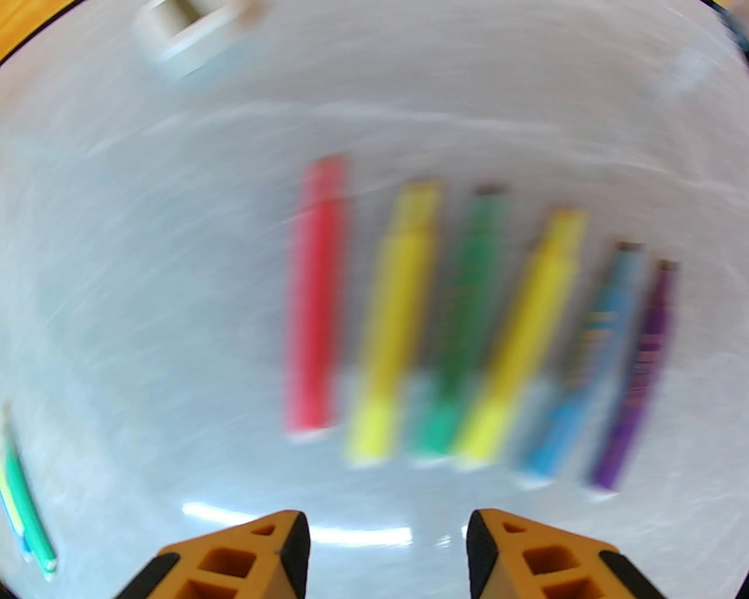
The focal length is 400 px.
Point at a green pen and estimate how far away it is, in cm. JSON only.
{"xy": [474, 275], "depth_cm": 15.5}
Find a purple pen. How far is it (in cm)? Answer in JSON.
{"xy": [656, 321], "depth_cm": 15.6}
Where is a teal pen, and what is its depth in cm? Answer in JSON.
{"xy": [604, 329], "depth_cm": 15.7}
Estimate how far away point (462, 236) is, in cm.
16.6
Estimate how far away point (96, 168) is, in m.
0.18
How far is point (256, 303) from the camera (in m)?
0.17
